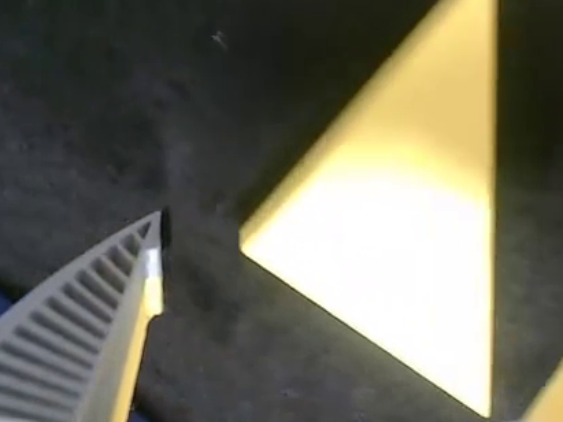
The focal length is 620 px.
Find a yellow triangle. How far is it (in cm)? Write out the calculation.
Location: (403, 145)
Edges: (276, 187), (494, 190)
Apparent size = √((494 - 276)² + (190 - 187)²) = 218 px
Actual size ≈ 4.1 cm
Distance from the camera = focal length · actual size / apparent size = 620 · 4.1 / 218 = 11.7 cm
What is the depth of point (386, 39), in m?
0.112
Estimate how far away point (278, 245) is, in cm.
12.6
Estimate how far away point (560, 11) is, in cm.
10.7
